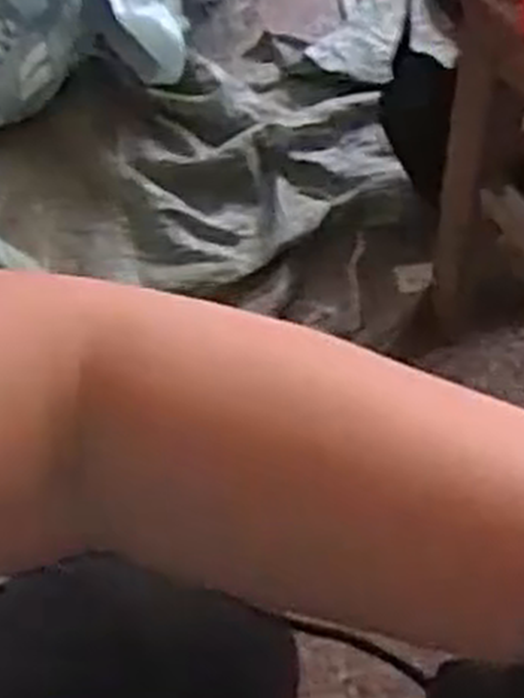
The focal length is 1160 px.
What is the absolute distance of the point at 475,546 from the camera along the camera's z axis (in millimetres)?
290

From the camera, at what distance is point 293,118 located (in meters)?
1.22

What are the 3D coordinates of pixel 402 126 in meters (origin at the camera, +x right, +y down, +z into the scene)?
(0.149, -0.237, 1.219)

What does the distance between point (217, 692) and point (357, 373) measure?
0.678 feet

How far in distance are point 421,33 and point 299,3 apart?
0.16m

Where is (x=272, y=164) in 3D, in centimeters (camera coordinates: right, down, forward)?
(1.1, -19.0, 118.6)

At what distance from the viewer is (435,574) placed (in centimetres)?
29.9

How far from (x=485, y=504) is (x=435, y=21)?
1135mm

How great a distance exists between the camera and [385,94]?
4.035ft

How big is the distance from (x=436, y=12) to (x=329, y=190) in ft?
1.02

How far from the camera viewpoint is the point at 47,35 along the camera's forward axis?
1.14 metres

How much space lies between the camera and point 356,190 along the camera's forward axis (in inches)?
44.95

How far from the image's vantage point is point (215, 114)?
1208 mm

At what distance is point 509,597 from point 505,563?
1.1 cm

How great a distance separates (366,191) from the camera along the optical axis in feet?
3.74

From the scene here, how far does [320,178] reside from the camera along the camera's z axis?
118.1cm

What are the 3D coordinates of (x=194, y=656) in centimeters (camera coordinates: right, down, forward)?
(-2.6, 11.7, 46.4)
